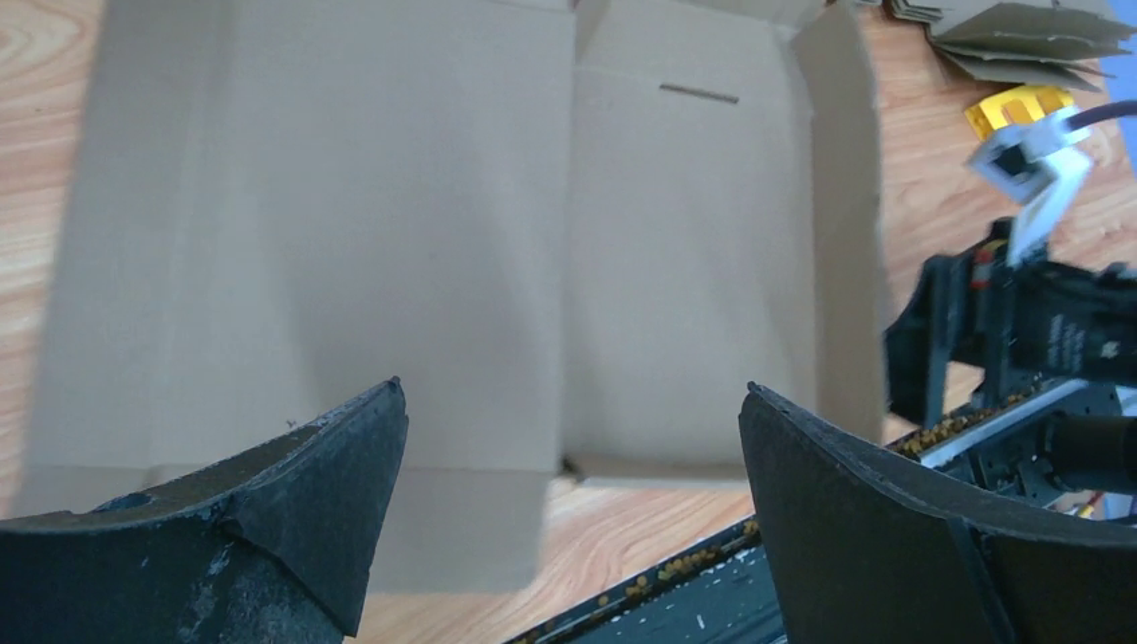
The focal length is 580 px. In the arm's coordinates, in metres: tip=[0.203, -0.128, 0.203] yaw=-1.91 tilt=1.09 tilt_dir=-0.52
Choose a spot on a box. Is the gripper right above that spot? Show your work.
Box: pixel (519, 204)
Spot straight below the gripper: (460, 409)
Error right in the image ≈ 0.031 m
Error up in the image ≈ 0.125 m
Image right, in the arm's axes = (cos(yaw), sin(yaw)) = (cos(-1.91), sin(-1.91)) = (-0.333, -0.943)
Image up, in the arm's axes = (-sin(yaw), cos(yaw)) = (0.943, -0.333)
Move = error right × image right + error up × image up = 0.031 × (-0.333, -0.943) + 0.125 × (0.943, -0.333) = (0.108, -0.071) m
Target = tip + move = (0.203, -0.128) + (0.108, -0.071) = (0.311, -0.199) m
Distance to move = √(0.108² + (-0.071)²) = 0.129 m
Lined up (within 0.02 m)? 0.129 ≥ 0.02, so no
